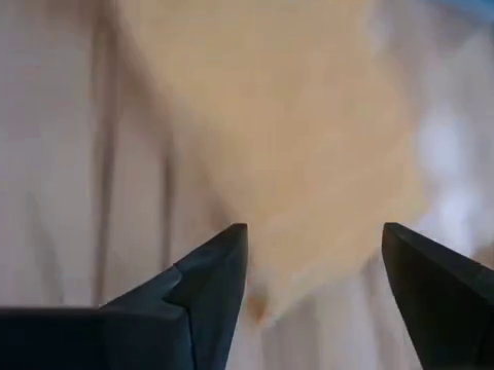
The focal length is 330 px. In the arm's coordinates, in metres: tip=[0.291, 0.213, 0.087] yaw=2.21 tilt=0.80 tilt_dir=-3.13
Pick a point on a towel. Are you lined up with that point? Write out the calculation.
Towel: at (288, 134)
Going straight down, the gripper lands at: (215, 253)
Gap right in the picture ≈ 0.054 m
Gap up in the picture ≈ 0.089 m
Picture right, in the arm's axes = (cos(yaw), sin(yaw)) = (cos(2.21), sin(2.21)) = (-0.597, 0.803)
Picture up, in the arm's axes = (-sin(yaw), cos(yaw)) = (-0.803, -0.597)
Move = gap right × picture right + gap up × picture up = 0.054 × (-0.597, 0.803) + 0.089 × (-0.803, -0.597) = (-0.104, -0.010) m
New position = tip + move = (0.291, 0.213) + (-0.104, -0.010) = (0.187, 0.203) m
Length of the move = √((-0.104)² + (-0.010)²) = 0.104 m
Lined up (within 0.02 m)? 0.104 ≥ 0.02, so no
